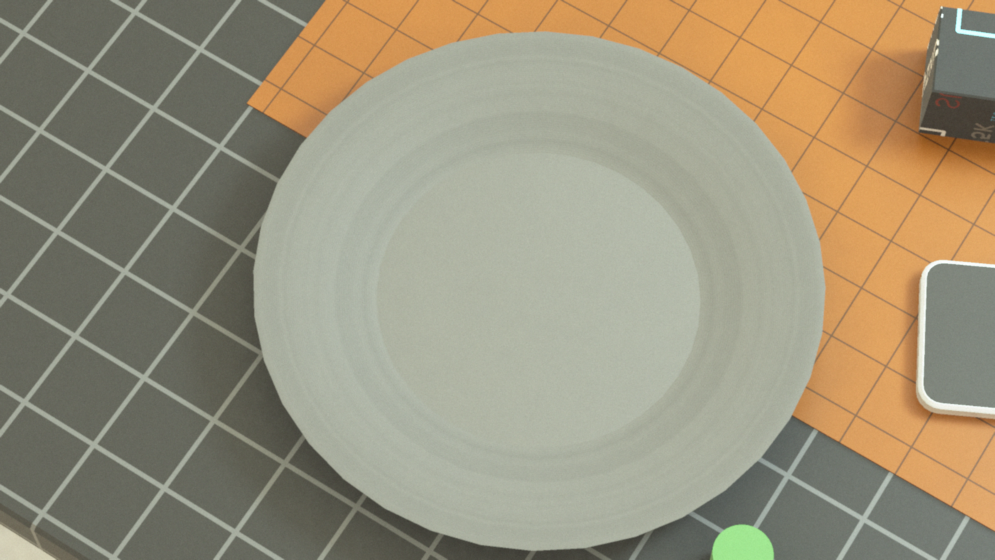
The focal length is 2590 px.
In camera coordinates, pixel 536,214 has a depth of 112 cm.
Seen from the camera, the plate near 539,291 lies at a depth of 110 cm.
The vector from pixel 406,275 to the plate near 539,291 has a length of 6 cm.
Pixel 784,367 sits 107 cm from the camera.
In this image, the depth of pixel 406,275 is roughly 111 cm.
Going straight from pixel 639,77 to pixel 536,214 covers 8 cm.
